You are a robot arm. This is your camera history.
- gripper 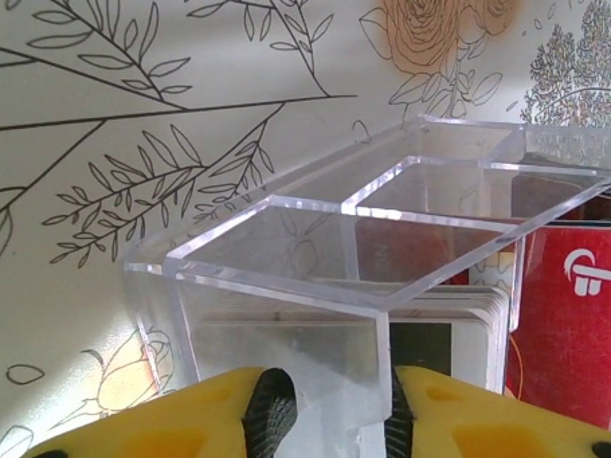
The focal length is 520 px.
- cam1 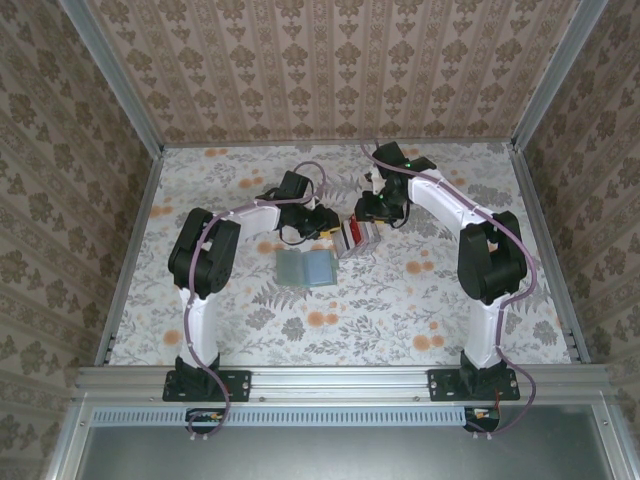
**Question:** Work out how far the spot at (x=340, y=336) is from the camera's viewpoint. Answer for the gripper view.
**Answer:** 0.087 metres

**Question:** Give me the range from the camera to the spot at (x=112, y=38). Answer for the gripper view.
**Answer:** 0.084 metres

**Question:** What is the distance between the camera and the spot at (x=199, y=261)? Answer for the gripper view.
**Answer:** 0.095 metres

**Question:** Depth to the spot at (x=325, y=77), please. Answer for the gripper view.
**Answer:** 0.120 metres

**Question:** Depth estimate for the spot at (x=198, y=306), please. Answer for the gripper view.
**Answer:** 0.092 metres

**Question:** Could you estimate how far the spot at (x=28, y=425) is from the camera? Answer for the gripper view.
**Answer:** 0.093 metres

